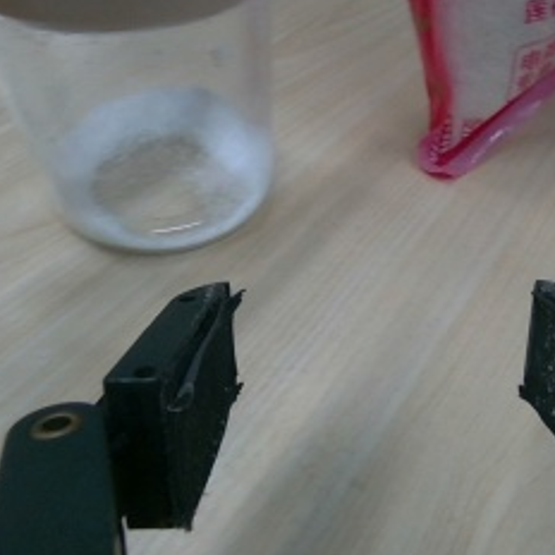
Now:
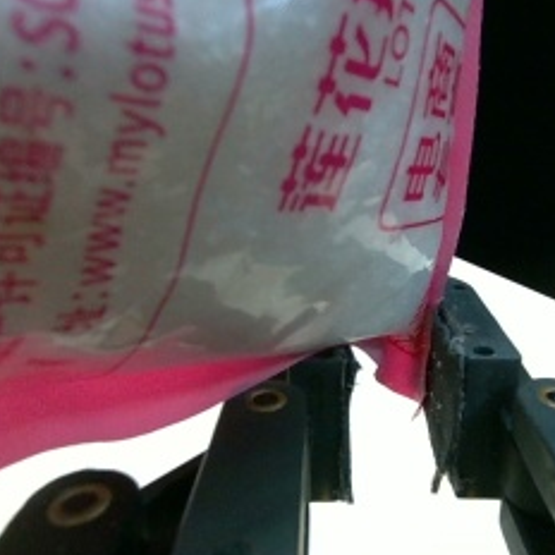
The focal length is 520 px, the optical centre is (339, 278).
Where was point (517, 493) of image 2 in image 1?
on the gripper
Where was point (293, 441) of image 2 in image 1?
on the gripper
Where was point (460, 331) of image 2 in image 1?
on the gripper
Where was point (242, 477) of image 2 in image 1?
on the gripper
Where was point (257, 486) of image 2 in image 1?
on the gripper
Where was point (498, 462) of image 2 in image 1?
on the gripper
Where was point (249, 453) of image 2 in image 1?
on the gripper
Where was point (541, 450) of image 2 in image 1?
on the gripper
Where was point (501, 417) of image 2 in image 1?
on the gripper
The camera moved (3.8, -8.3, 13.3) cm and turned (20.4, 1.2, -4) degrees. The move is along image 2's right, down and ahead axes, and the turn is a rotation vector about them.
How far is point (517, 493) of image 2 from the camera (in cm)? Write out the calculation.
In image 1: it moves with the camera, so can't triangulate
Depth ≈ 7.1 cm
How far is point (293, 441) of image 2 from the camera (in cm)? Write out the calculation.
In image 1: it moves with the camera, so can't triangulate
Depth ≈ 6.4 cm
